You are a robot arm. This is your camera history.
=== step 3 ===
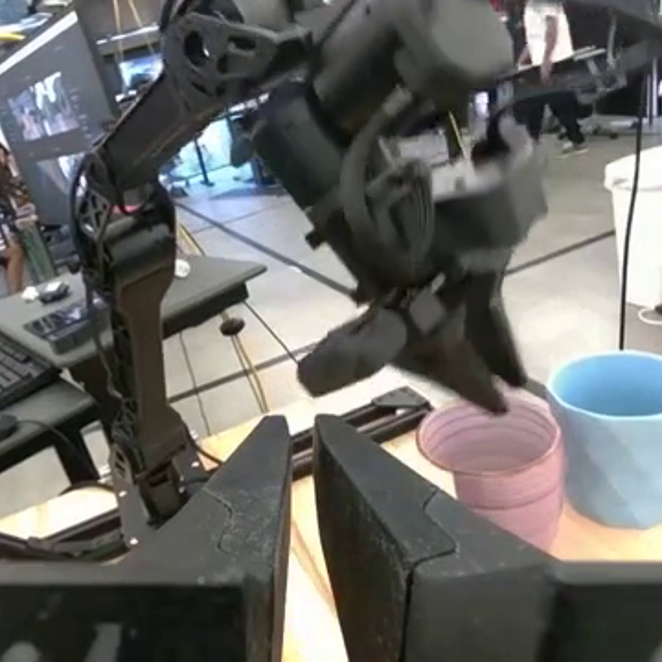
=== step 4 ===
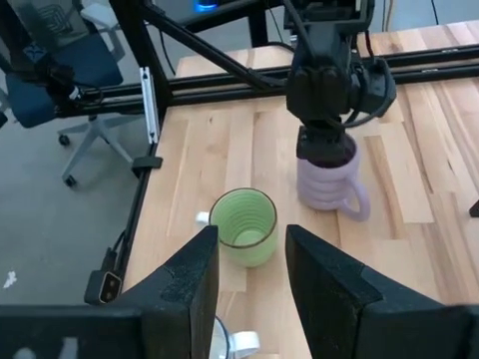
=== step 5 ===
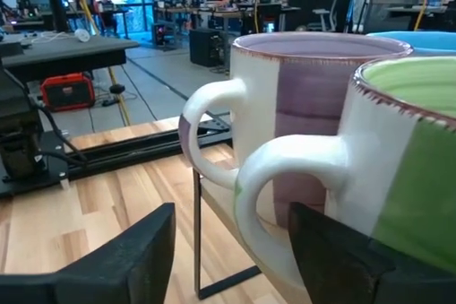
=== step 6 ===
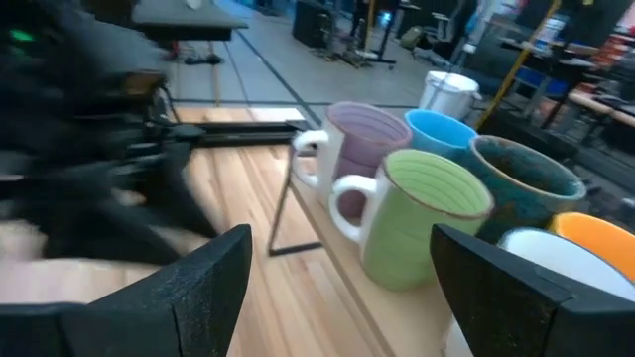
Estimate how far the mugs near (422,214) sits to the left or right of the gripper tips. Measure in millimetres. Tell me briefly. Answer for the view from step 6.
Something like 62 millimeters right.
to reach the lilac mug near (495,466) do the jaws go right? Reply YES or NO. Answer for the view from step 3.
YES
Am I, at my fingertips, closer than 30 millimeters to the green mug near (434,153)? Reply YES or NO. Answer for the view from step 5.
NO
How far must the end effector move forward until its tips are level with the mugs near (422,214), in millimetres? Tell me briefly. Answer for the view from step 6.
Approx. 99 millimeters.
